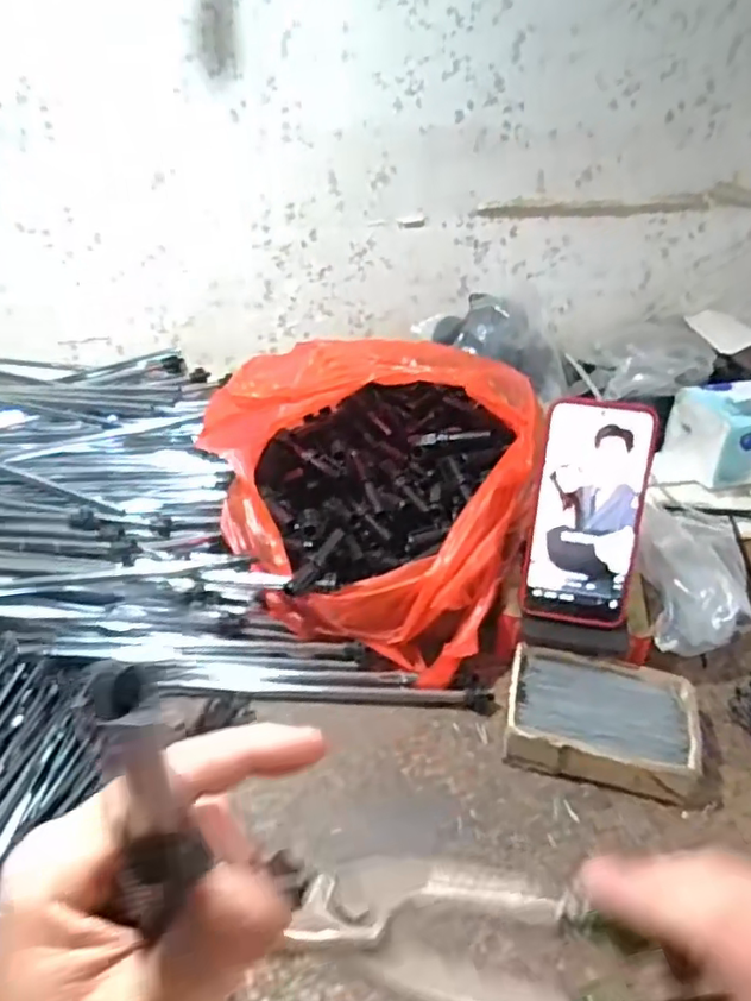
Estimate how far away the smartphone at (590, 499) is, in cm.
53.5
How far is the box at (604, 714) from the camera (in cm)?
52.0
